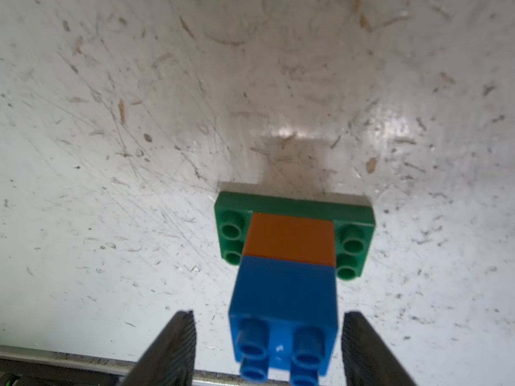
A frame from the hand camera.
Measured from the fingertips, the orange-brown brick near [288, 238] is 28 mm away.
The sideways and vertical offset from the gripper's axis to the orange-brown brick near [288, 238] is 7 mm right and 23 mm up.
